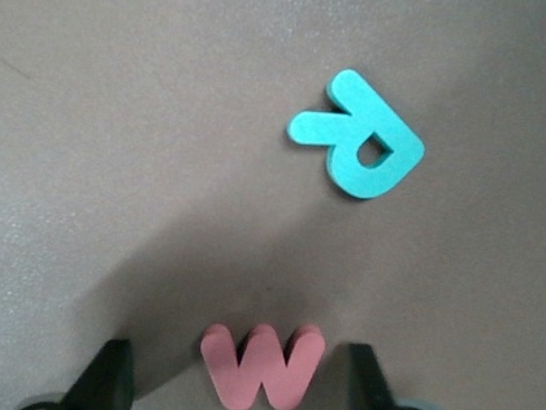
real distance the red letter near x=261, y=365 to the surface at x=25, y=341 = 7.1 centimetres.
distance from camera to the red letter near x=261, y=365 = 14.8 centimetres.
depth of the surface at x=334, y=398 = 15.9 centimetres.
the surface at x=203, y=329 distance to camera = 15.3 centimetres.
the surface at x=299, y=219 camera distance = 15.0 centimetres.
